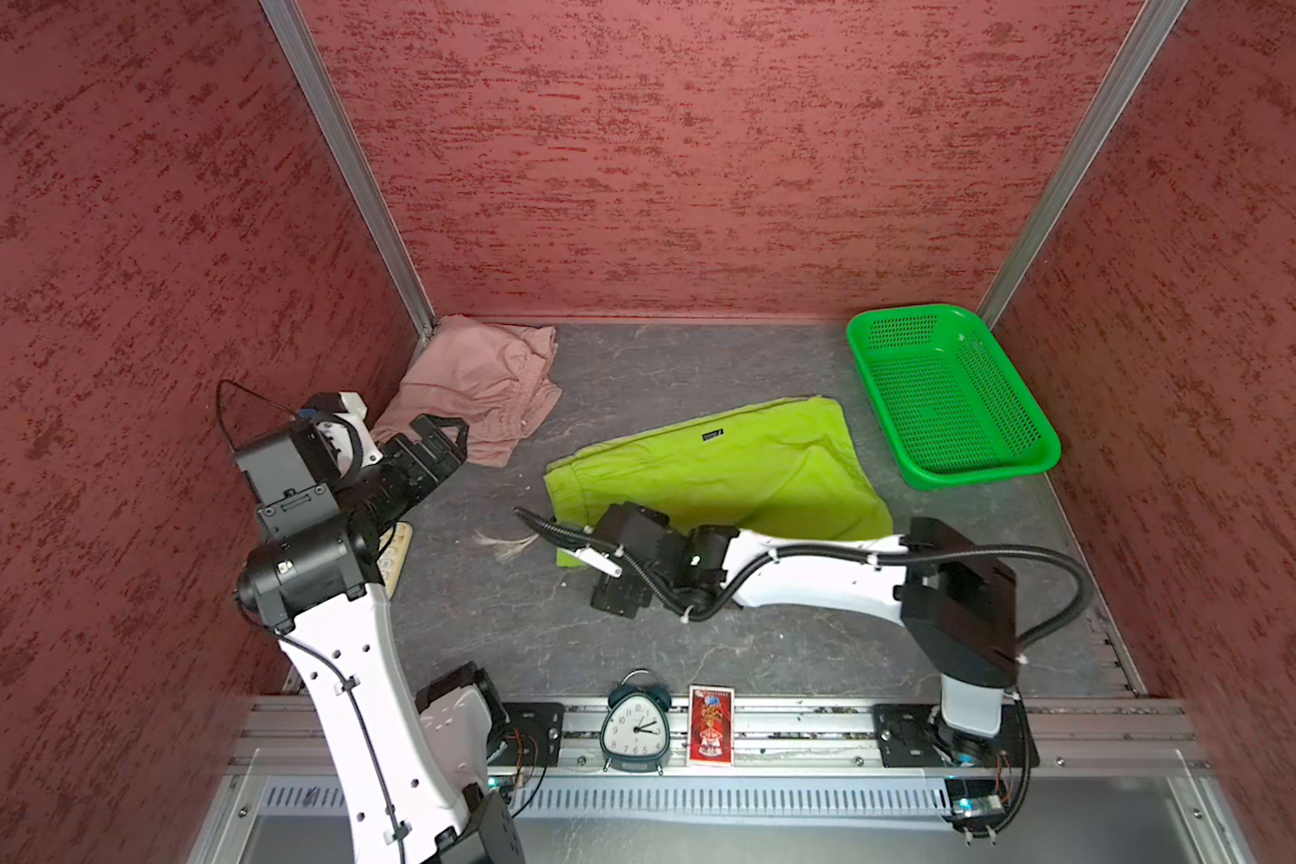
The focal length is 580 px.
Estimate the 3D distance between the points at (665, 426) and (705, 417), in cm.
7.7
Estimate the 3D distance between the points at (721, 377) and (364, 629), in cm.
81.4
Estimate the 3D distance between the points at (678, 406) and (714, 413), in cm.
7.1
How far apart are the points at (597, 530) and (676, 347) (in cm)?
59.2
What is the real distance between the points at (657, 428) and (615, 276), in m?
0.333
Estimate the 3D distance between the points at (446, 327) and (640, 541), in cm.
73.0
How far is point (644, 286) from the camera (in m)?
1.198
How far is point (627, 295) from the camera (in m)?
1.223
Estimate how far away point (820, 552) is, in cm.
53.5
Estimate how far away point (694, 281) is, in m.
1.183
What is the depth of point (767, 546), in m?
0.565
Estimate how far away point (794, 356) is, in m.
1.183
